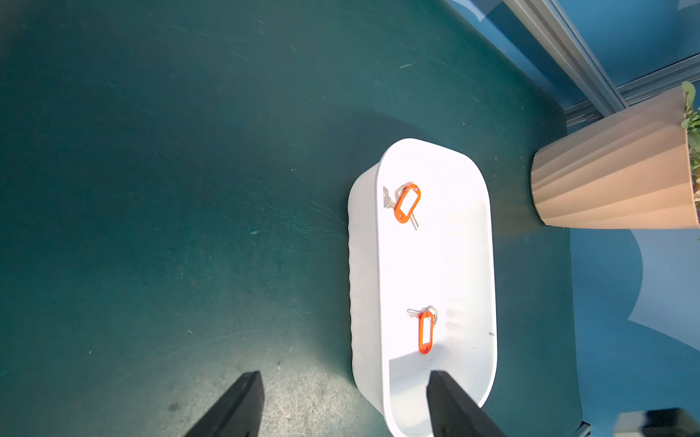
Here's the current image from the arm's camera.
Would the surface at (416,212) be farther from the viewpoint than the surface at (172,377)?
yes
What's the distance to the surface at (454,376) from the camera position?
It's 27.8 cm away.
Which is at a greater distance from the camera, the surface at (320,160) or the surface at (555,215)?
The surface at (555,215) sits farther back.
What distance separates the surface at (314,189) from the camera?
It's 23.1 cm away.
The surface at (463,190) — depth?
I'd say 27.5 cm.
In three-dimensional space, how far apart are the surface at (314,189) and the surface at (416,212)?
13.1 cm or so.
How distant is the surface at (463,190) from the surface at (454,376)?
My estimate is 19.8 cm.
